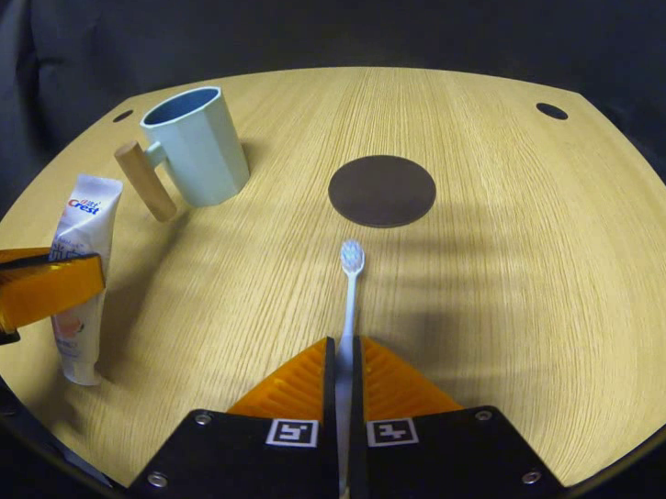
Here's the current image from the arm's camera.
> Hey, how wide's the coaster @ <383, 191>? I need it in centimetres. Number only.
9.3
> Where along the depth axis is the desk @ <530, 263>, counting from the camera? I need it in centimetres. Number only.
18.1
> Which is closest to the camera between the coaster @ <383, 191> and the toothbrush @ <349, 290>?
toothbrush
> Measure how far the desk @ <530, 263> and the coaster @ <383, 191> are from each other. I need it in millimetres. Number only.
138
